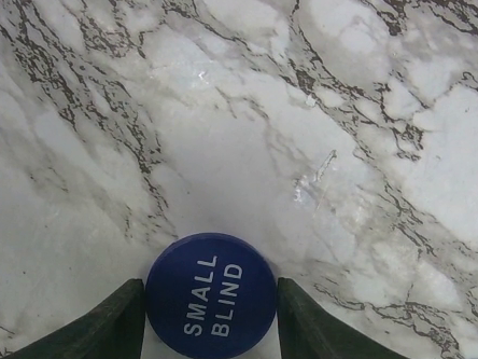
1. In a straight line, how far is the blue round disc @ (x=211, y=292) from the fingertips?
0.2 cm.
